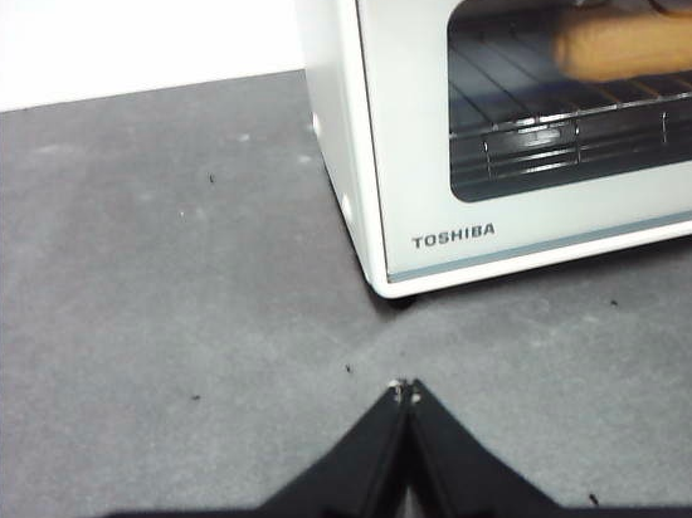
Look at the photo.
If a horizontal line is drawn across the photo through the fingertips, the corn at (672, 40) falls above it.
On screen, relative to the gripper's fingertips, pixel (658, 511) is lower.
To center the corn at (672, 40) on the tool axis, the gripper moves 4 inches to the right and 3 inches up.
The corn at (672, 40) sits 10 inches from the camera.
